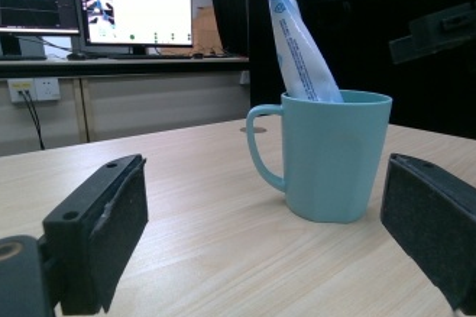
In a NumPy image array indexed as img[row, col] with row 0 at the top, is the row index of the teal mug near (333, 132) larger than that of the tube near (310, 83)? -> yes
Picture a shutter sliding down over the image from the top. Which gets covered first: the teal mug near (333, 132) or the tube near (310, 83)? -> the tube
